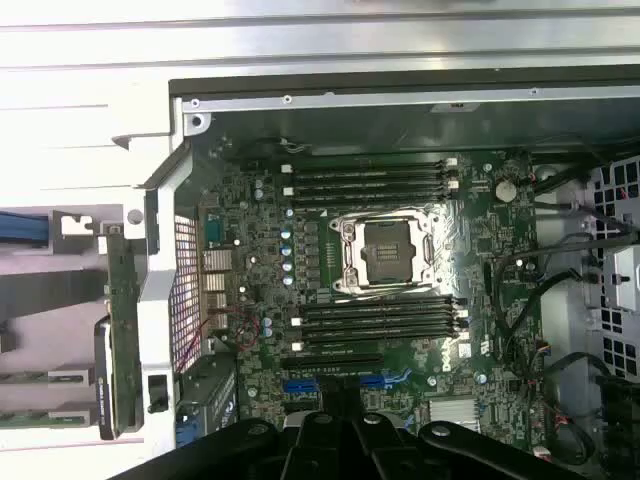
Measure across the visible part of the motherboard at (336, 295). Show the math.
Physical size ≈ 25.8 cm
Edges: (203, 293), (490, 299)
Size in pixels = √((490 - 203)² + (299 - 293)²) = 287 px
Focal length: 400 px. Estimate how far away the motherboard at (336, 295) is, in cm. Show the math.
Distance from the camera = focal length · physical size / size in pixels = 400 · 25.8 / 287 = 36.0 cm
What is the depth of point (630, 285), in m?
0.286
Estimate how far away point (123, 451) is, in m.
0.368
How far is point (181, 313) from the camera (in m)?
0.274
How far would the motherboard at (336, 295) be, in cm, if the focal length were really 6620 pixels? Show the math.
Distance from the camera = focal length · physical size / size in pixels = 6620 · 25.8 / 287 = 595.1 cm
